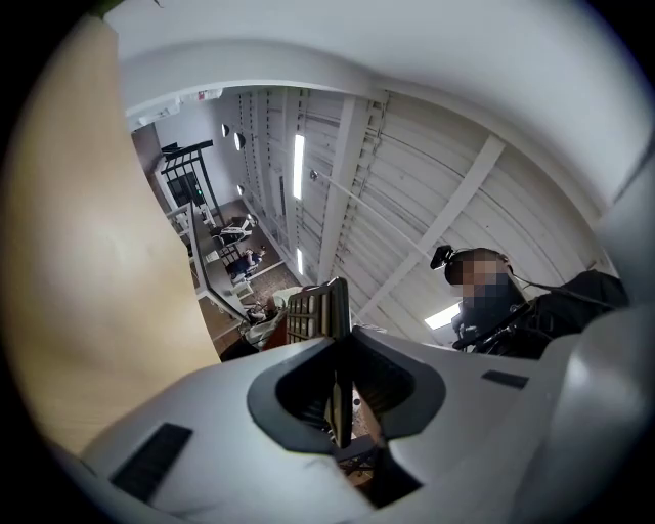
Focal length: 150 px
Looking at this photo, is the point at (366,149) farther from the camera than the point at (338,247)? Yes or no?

No.

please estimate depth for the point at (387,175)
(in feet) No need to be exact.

7

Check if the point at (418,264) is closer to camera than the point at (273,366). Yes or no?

No.

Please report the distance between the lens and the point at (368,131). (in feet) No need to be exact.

6

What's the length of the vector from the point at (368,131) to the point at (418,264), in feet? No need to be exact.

7

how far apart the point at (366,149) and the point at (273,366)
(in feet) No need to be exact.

9

